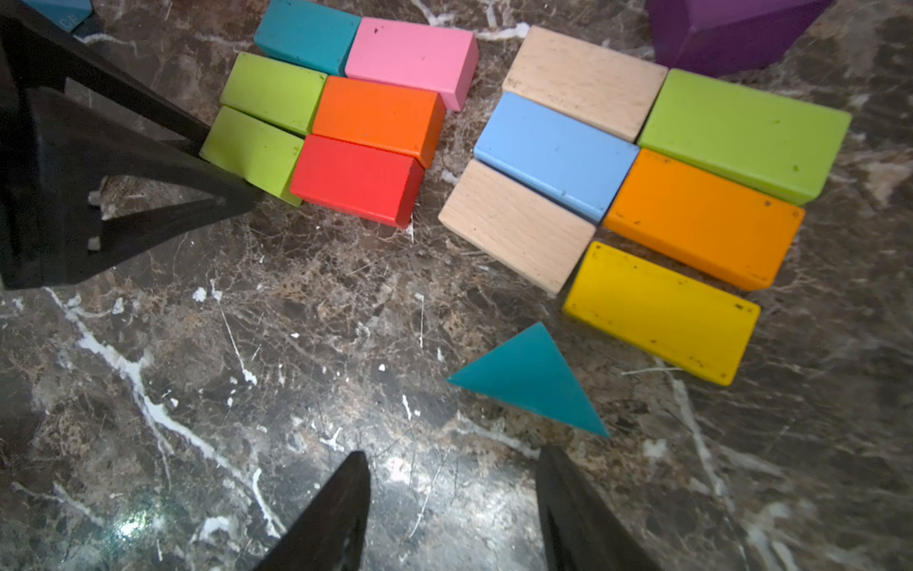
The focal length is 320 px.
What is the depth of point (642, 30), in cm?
14.3
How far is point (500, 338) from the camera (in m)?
0.143
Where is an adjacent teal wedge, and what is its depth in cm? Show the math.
Position in the image: (524, 375)
Opposite edges: (527, 410), (552, 340)
Apparent size = sqrt((552 - 527)^2 + (410 - 340)^2) = 74 px
Real size: about 2.4 cm
Distance = focal length * real size / apparent size = 320 * 2.4 / 74 = 10.4 cm
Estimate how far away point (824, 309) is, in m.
0.117
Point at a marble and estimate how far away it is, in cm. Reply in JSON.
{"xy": [267, 348], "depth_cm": 17.0}
